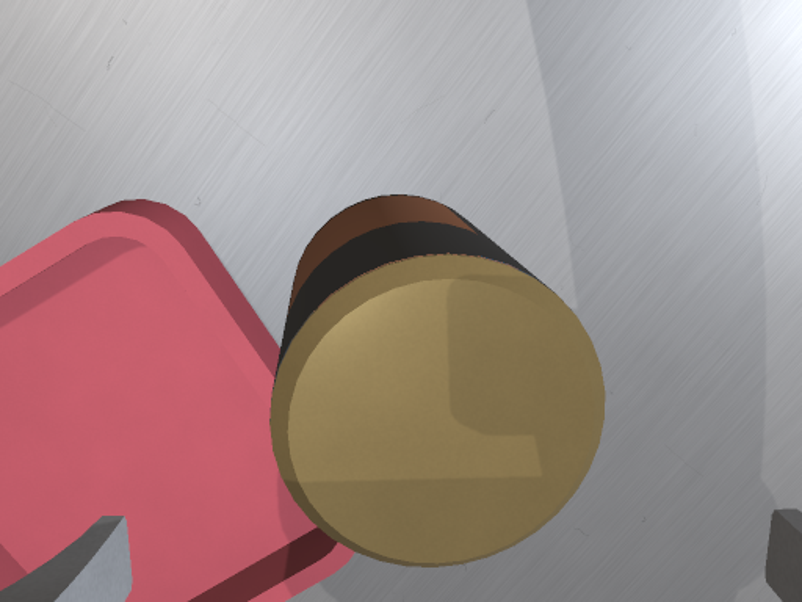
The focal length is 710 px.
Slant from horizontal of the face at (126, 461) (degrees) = 0
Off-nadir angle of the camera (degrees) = 17
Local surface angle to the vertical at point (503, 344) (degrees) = 90
